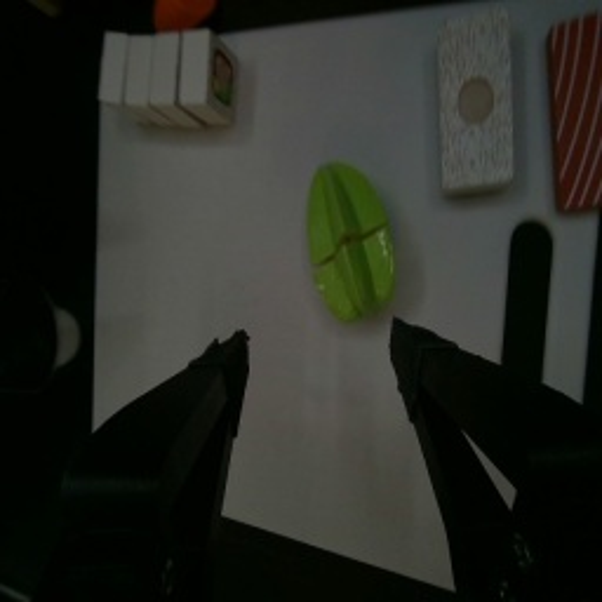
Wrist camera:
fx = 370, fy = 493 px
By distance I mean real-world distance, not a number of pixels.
From the spot at pixel (x=358, y=165) to the spot at pixel (x=191, y=248) it is 13.1cm.
The spot at pixel (x=358, y=165) has a depth from the camera of 23.7cm.
Seen from the camera, the green toy vegetable located at (x=349, y=236) lies at a depth of 19.1cm.
The spot at pixel (x=297, y=384) is at a depth of 25.5cm.
Of the spot at pixel (x=191, y=248) and the spot at pixel (x=546, y=290), the one farther from the camera is the spot at pixel (x=191, y=248).
The image puts the spot at pixel (x=262, y=154) at a depth of 25.7cm.
Of the spot at pixel (x=142, y=382) and the spot at pixel (x=377, y=349), the one nearer the lens is the spot at pixel (x=377, y=349).
